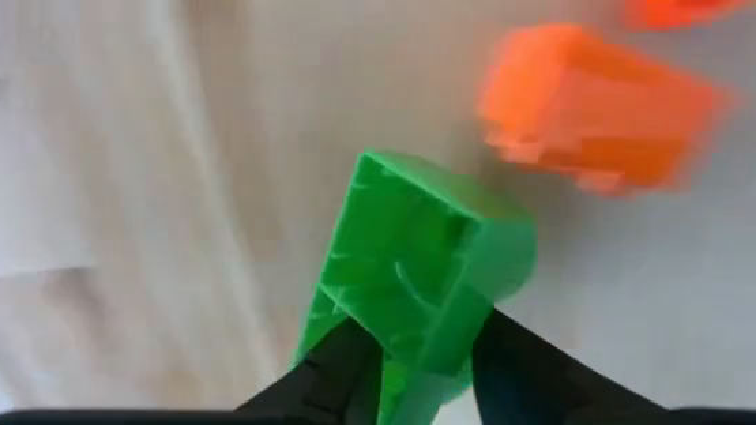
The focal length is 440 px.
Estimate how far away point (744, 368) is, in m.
0.133
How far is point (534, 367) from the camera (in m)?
0.073
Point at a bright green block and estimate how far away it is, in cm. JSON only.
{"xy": [429, 258], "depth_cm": 9.2}
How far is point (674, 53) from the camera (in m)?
0.100
